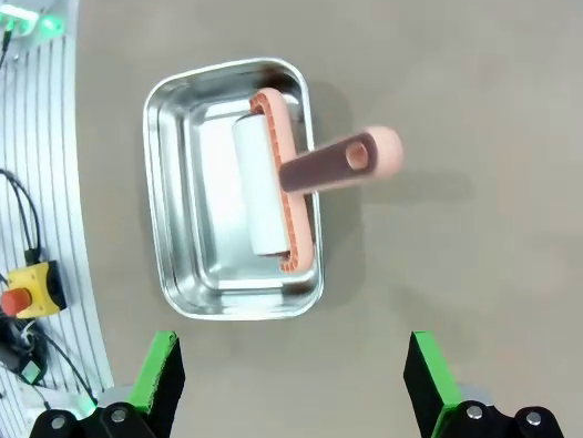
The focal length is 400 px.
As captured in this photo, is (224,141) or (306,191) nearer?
(306,191)

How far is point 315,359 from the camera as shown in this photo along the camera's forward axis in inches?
13.25

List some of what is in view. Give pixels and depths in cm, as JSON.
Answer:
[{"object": "steel pan", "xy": [184, 189], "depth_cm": 33.4}, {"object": "roller", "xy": [257, 184], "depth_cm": 28.8}]

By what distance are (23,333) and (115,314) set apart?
0.338 metres

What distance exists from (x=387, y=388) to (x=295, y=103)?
25.3 centimetres

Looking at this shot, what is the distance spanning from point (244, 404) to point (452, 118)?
12.44 inches

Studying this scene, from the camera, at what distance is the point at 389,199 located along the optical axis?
315 mm

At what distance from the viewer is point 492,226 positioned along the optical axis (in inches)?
11.83

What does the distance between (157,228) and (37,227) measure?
40.0 cm

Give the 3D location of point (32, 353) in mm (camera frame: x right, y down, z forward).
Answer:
(-439, 219, 554)

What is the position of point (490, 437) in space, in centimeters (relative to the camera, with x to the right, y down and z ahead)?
(5.2, 5.7, 8.6)

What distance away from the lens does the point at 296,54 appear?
1.051ft

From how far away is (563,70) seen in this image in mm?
277

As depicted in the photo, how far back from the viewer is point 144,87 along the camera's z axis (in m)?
0.347

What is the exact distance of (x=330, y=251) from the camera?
0.327 meters

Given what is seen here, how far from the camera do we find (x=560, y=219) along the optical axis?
11.33 inches

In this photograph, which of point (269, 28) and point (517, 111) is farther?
point (269, 28)

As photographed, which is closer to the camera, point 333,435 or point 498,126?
point 498,126
